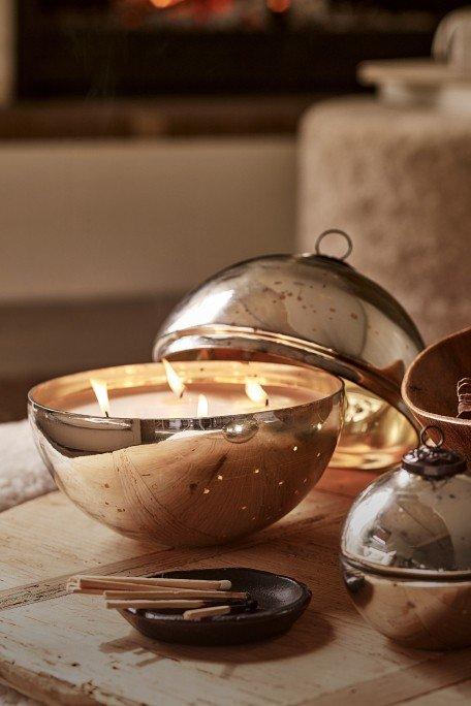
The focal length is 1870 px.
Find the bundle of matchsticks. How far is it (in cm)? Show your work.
Location: (164, 595)
Edges: (67, 584), (257, 607)
Size in the image = sqrt((257 - 67)^2 + (607 - 584)^2) = 191 px
Real size: about 11.2 cm
Distance from the camera = focal length * real size / size in the image = 1870 * 11.2 / 191 = 109.7 cm
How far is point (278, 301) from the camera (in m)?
1.32
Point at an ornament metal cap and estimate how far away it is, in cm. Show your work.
Location: (433, 458)
Edges: (404, 454), (466, 467)
Size in the image = sqrt((466 - 404)^2 + (467 - 454)^2) = 63 px
Real size: about 3.6 cm
Distance from the camera = focal length * real size / size in the image = 1870 * 3.6 / 63 = 106.9 cm
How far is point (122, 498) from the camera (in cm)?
120.8
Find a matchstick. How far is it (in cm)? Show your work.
Location: (148, 583)
Edges: (69, 581), (230, 585)
Size in the image = sqrt((230 - 69)^2 + (585 - 581)^2) = 161 px
Real size: about 9.5 cm
Distance from the camera = focal length * real size / size in the image = 1870 * 9.5 / 161 = 110.3 cm
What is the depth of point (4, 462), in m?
1.55
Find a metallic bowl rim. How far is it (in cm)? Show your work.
Location: (167, 422)
Edges: (28, 404), (341, 397)
Size in the image = sqrt((341 - 28)^2 + (404 - 397)^2) = 313 px
Real size: about 19.8 cm
Distance from the camera = focal length * real size / size in the image = 1870 * 19.8 / 313 = 118.3 cm
